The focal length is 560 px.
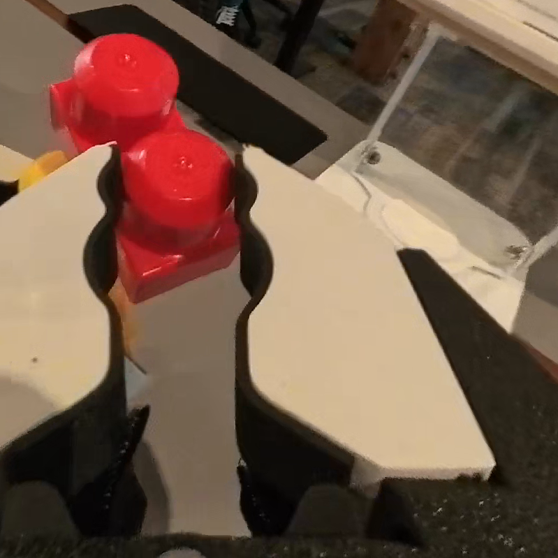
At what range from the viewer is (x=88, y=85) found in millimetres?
127

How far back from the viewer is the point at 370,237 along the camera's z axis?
10.0cm

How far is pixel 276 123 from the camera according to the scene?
0.494 m

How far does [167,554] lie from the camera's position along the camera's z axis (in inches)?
2.11

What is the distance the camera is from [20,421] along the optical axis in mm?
65

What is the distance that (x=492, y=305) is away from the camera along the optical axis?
1.426ft

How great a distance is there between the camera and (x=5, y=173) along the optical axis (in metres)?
0.181

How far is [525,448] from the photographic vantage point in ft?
0.239
